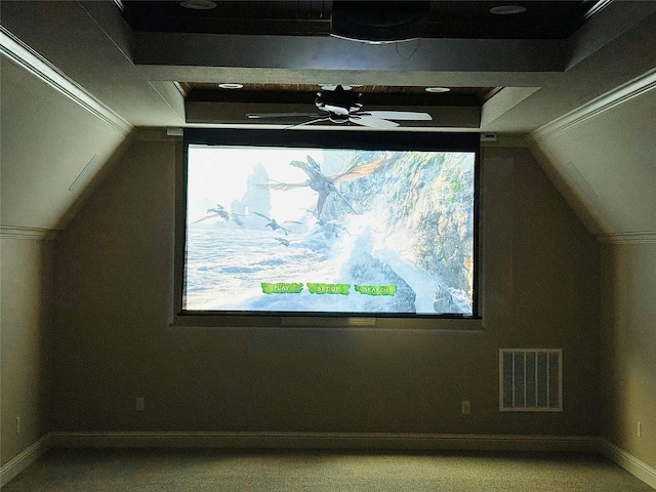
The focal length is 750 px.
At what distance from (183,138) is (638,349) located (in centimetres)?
424

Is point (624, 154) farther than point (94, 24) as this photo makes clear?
Yes

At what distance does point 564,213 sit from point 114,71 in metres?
4.21

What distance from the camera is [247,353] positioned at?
22.0 ft

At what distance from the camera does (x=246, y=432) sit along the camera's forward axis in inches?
263

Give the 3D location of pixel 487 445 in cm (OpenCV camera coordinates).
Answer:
(143, 178, 670)

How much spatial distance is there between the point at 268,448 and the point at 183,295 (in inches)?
61.0

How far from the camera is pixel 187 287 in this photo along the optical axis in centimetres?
672

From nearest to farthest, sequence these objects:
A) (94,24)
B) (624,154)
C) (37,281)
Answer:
(94,24)
(624,154)
(37,281)

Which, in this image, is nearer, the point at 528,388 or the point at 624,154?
the point at 624,154

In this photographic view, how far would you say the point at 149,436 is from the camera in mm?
6621

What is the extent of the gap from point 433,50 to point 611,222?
2.72 m

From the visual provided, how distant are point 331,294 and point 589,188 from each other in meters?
2.39

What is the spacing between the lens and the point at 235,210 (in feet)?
22.1

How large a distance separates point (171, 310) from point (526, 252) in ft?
10.7

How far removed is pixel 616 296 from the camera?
6.48m

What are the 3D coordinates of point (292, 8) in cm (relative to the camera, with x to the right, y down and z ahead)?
(-20, -134, 422)

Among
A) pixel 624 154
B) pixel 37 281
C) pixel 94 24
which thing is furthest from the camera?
pixel 37 281

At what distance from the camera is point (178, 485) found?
18.3 feet

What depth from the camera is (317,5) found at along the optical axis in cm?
414

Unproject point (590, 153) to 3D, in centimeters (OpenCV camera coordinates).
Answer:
(201, -71, 571)

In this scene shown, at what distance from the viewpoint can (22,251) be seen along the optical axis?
5.86m
